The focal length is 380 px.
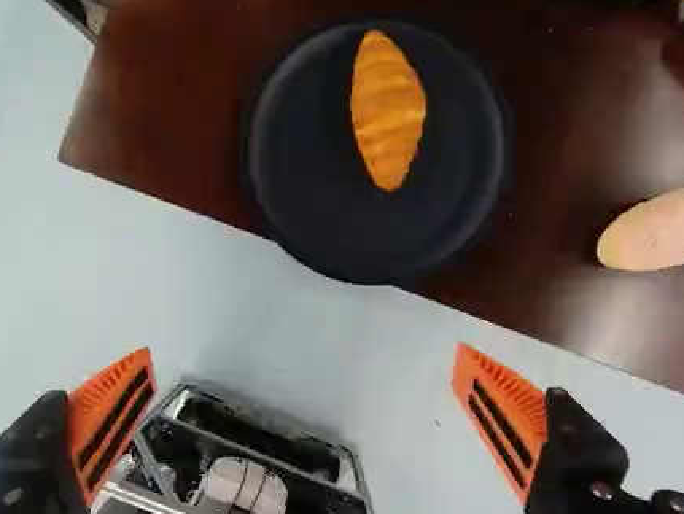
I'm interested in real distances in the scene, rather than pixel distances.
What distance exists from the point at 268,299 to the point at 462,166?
788 mm

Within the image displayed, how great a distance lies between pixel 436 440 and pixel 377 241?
961 mm

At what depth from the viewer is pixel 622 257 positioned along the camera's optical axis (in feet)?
1.240

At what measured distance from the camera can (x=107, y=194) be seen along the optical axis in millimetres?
1022

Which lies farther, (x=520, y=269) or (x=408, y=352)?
(x=408, y=352)

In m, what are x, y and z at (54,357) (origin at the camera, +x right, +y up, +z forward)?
(-0.834, -0.291, 1.012)

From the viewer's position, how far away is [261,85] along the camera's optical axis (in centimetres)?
36.4

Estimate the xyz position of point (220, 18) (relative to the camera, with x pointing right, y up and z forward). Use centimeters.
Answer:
(-11.9, 23.2, 37.4)

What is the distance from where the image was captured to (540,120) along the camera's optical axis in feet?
1.315

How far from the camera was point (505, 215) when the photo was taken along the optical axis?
1.304 feet

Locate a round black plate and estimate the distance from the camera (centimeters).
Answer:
(303, 161), 37.1 centimeters

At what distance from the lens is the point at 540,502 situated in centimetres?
11.9

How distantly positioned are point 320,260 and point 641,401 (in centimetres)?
125.6

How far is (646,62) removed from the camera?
1.346 feet

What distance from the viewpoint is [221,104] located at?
0.373m

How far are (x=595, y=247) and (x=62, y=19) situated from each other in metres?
1.325

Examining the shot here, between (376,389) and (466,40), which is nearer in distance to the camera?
(466,40)
